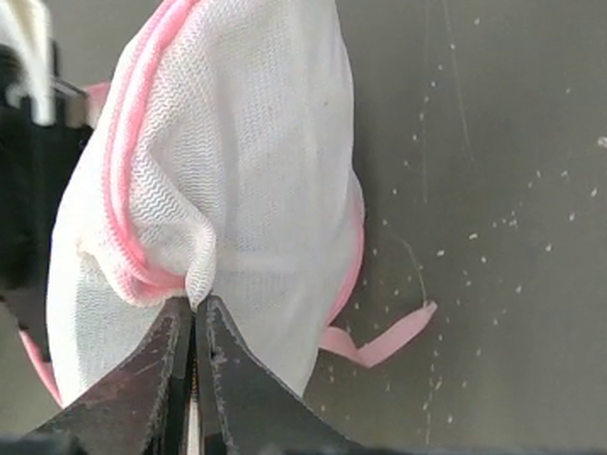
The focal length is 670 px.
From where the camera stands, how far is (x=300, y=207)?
19.4cm

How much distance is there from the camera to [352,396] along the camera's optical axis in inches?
12.40

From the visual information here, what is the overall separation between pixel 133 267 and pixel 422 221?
20.1cm

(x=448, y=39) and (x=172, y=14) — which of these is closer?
(x=172, y=14)

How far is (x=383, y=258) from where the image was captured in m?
0.32

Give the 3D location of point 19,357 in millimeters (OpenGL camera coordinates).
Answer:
(-184, -85, -413)

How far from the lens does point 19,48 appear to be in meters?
0.17

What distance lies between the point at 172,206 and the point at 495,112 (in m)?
0.21

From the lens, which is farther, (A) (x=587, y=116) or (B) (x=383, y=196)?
(B) (x=383, y=196)

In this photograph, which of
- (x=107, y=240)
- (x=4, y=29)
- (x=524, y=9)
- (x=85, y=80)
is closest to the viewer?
(x=107, y=240)

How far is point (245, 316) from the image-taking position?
18.1 cm

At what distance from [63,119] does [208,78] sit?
0.05m

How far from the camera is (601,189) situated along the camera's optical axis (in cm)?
29.2

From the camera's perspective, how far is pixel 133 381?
0.09 metres

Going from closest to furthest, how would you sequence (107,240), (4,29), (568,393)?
(107,240)
(4,29)
(568,393)

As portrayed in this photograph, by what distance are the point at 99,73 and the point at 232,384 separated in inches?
15.55

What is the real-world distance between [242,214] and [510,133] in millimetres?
182

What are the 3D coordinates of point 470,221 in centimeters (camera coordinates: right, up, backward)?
(7.4, 0.3, -31.2)

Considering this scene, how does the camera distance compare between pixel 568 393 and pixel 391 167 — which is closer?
pixel 568 393

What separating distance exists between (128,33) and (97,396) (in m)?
0.40

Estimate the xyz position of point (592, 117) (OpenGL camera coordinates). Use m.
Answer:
(0.122, 0.047, -0.300)

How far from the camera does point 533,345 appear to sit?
11.36 inches

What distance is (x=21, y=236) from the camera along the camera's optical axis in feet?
0.60
